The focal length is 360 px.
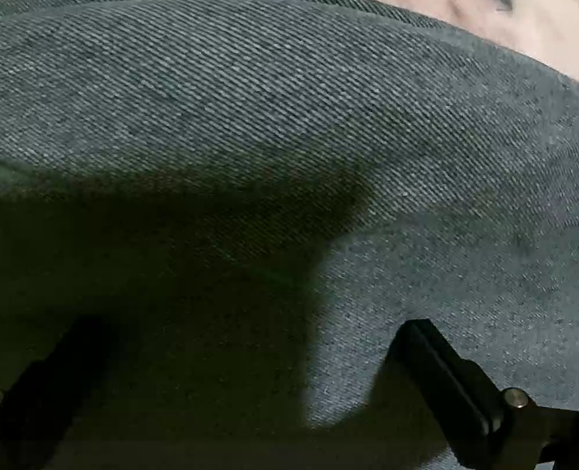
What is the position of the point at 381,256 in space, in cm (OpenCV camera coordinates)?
(2.5, 0.6, 9.5)

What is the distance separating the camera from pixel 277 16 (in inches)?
2.77

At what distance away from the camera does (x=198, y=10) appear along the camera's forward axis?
2.65 inches

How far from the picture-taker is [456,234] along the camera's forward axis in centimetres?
9.7

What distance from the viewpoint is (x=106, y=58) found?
65mm

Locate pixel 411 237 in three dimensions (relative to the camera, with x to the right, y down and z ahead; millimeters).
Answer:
(34, 1, 95)

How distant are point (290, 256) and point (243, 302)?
1.7 centimetres

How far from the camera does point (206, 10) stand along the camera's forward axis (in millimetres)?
68

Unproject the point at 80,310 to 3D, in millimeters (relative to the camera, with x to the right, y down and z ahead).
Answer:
(-57, 22, 85)

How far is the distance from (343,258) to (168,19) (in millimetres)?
73

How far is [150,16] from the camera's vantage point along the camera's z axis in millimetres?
65

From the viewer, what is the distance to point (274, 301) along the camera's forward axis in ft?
0.307

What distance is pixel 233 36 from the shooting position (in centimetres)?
6.9

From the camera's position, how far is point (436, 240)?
0.319ft
